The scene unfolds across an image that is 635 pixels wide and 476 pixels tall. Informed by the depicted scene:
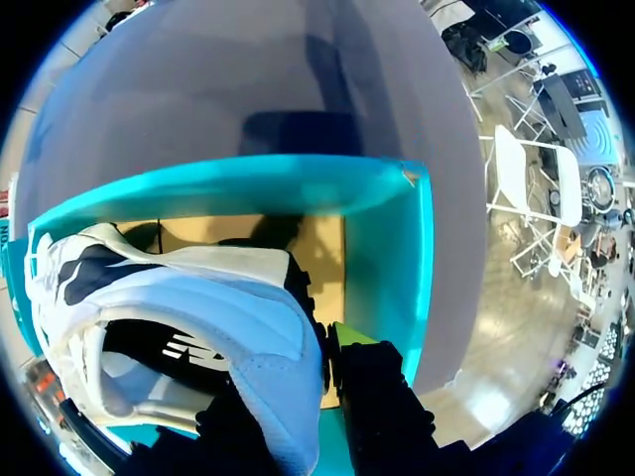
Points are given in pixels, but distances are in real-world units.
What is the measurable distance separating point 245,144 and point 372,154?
141 mm

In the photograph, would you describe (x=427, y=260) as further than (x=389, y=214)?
No

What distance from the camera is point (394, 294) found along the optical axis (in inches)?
4.33

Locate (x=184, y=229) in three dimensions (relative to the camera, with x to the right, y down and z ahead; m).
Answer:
(-0.145, -0.015, 0.198)

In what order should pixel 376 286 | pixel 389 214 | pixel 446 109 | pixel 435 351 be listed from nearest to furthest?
pixel 389 214
pixel 376 286
pixel 446 109
pixel 435 351

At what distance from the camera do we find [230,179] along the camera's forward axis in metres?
0.078

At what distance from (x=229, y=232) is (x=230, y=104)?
0.152 meters

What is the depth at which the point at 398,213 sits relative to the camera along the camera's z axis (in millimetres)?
102

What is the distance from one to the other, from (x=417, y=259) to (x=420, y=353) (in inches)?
2.05

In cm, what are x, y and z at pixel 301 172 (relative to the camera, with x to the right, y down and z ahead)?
(-0.6, -2.7, 7.7)

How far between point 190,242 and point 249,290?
0.152m

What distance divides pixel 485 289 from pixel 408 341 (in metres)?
1.693

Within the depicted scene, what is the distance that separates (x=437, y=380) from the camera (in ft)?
0.880

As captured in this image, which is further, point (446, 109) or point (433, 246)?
point (446, 109)

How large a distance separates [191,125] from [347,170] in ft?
0.741

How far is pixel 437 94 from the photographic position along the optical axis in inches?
8.47

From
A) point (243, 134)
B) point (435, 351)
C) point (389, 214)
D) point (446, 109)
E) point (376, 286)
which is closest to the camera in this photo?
point (389, 214)

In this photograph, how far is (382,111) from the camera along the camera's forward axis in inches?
8.31

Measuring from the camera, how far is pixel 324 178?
8.7 centimetres

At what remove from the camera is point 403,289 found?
0.326 ft

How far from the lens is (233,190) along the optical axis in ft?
0.325

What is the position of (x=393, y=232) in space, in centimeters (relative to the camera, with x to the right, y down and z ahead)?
(4.2, -0.6, 11.0)

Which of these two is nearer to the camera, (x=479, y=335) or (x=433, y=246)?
(x=433, y=246)
